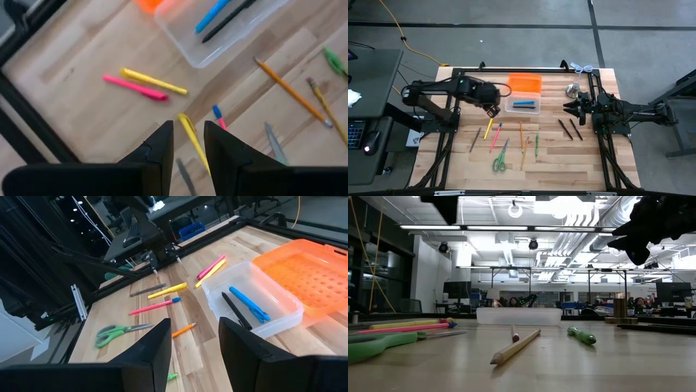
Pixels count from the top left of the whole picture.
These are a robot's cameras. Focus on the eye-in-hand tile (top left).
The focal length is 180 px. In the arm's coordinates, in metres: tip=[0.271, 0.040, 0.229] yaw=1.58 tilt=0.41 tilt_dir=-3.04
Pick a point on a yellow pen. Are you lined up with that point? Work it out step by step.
Yellow pen: at (193, 138)
Where the gripper would land: (186, 116)
Gap right in the image ≈ 0.015 m
Gap up in the image ≈ -0.043 m
Image right, in the arm's axes = (cos(yaw), sin(yaw)) = (cos(1.58), sin(1.58)) = (-0.009, 1.000)
Image up, in the arm's axes = (-sin(yaw), cos(yaw)) = (-1.000, -0.009)
Move = gap right × image right + gap up × image up = 0.015 × (-0.009, 1.000) + (-0.043) × (-1.000, -0.009) = (0.043, 0.015) m
New position = tip + move = (0.271, 0.040) + (0.043, 0.015) = (0.314, 0.055) m
Length of the move = √(0.043² + 0.015²) = 0.046 m
Lined up (within 0.02 m)? 0.046 ≥ 0.02, so no
